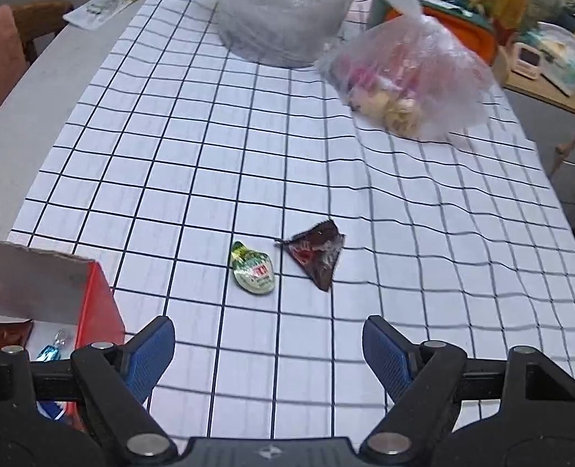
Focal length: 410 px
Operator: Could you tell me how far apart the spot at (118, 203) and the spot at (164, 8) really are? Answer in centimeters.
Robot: Just about 41.6 cm.
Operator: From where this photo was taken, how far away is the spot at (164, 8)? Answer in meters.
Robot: Depth: 0.596 m.
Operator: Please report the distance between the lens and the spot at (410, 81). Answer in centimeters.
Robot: Depth: 47.2 cm.
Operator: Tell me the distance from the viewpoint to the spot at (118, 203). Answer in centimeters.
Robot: It's about 37.6 cm away.
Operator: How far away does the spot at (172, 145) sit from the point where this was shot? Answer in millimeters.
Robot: That's 434 mm.
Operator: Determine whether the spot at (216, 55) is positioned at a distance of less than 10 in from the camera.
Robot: no
